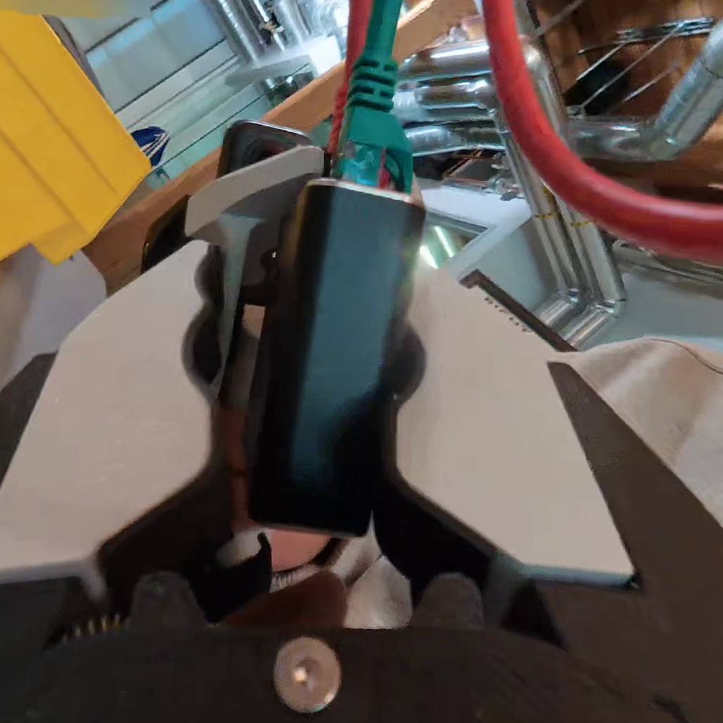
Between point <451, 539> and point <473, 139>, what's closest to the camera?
Point <451, 539> is closer to the camera.

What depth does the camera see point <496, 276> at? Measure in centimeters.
349.7 cm, roughly.

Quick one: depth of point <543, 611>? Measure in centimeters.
Roughly 6.5 cm.

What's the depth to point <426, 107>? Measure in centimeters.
It's 326.1 cm away.

